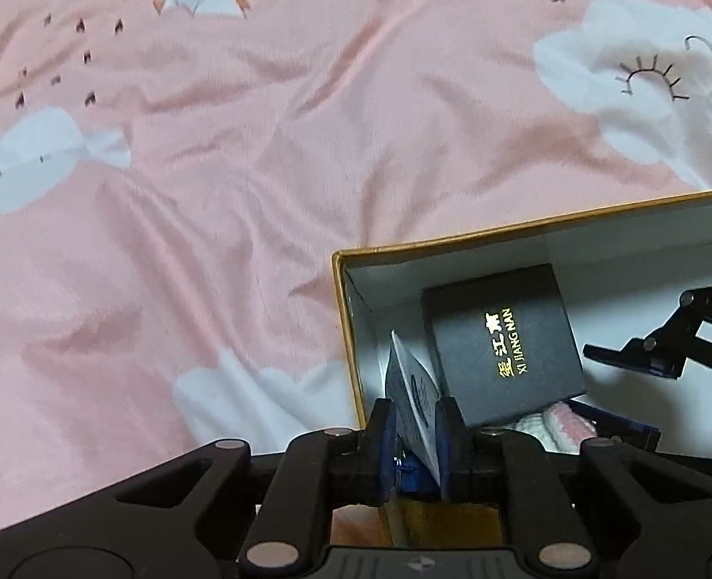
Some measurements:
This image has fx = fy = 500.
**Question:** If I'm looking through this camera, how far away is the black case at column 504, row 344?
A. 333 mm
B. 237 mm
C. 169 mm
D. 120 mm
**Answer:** B. 237 mm

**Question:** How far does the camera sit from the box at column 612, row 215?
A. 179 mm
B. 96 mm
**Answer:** A. 179 mm

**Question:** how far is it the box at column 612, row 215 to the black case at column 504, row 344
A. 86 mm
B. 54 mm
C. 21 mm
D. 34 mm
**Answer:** A. 86 mm

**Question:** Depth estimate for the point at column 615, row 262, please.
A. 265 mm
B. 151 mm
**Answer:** A. 265 mm

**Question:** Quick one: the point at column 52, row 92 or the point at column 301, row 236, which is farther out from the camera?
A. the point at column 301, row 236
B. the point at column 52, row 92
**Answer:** B. the point at column 52, row 92

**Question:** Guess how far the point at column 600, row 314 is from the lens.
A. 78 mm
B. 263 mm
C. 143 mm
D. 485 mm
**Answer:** B. 263 mm

